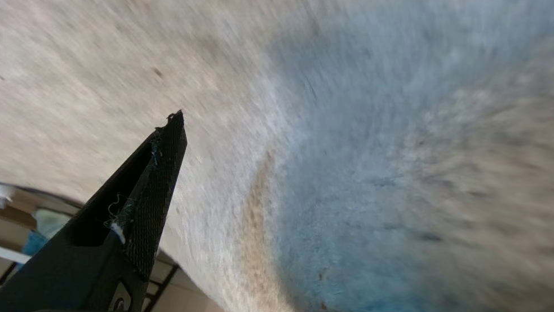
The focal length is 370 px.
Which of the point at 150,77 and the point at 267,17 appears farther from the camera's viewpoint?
the point at 150,77

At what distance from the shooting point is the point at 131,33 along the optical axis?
0.168 m

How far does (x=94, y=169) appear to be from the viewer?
44.1 cm

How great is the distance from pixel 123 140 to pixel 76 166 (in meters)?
0.196

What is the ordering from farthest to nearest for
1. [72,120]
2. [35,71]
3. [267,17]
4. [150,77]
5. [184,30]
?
[72,120]
[35,71]
[150,77]
[184,30]
[267,17]

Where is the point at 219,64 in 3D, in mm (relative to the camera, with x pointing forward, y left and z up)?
(166, 26, 42)

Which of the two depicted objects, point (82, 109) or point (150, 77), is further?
point (82, 109)

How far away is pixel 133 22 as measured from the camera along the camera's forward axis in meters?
0.160

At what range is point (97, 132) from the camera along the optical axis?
0.310 m

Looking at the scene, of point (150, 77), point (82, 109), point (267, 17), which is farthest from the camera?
point (82, 109)

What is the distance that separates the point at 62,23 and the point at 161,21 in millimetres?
61

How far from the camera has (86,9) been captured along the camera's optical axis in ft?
0.533

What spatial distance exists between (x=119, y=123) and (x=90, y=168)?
21.1 cm

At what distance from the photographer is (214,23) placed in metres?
0.144

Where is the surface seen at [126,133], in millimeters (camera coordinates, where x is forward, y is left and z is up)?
(291, 118, 17)

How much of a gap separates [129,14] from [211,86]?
4.8 centimetres

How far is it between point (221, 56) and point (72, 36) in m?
0.085

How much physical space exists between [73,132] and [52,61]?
134mm

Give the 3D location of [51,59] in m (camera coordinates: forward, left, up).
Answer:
(0.217, 0.131, 0.056)

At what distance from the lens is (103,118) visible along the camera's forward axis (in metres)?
0.278

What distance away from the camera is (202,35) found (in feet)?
0.500

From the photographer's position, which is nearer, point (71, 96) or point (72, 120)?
point (71, 96)

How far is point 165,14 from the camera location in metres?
0.149
